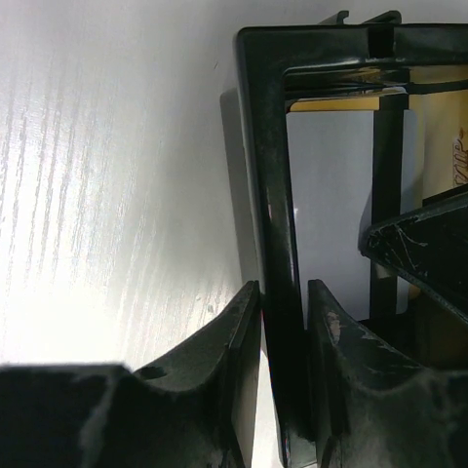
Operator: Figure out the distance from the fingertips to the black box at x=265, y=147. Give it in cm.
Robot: The black box at x=265, y=147 is 6.0 cm away.
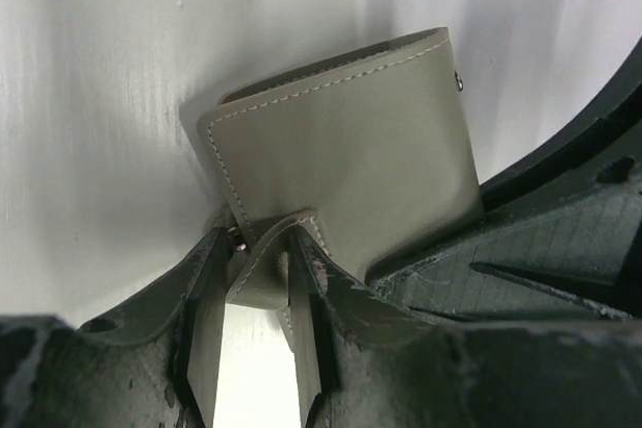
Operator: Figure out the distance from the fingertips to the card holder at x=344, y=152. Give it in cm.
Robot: The card holder at x=344, y=152 is 4.0 cm away.
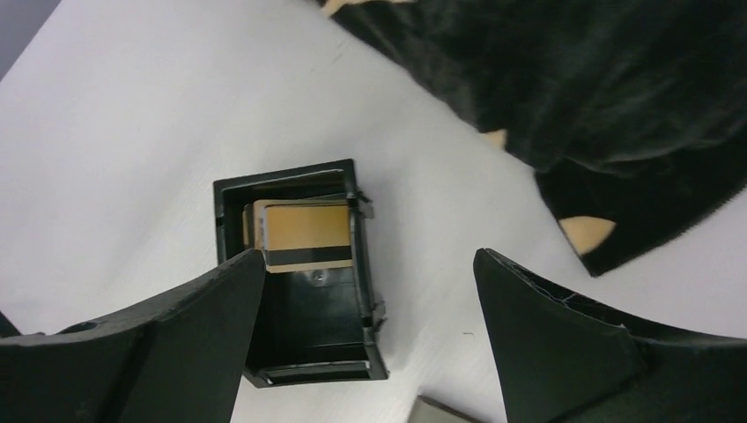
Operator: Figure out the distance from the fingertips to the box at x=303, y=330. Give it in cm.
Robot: The box at x=303, y=330 is 24.1 cm away.
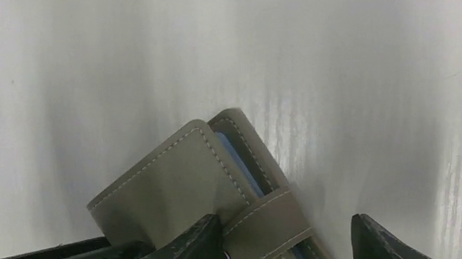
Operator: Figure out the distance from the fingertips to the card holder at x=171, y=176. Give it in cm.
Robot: The card holder at x=171, y=176 is 4.9 cm away.
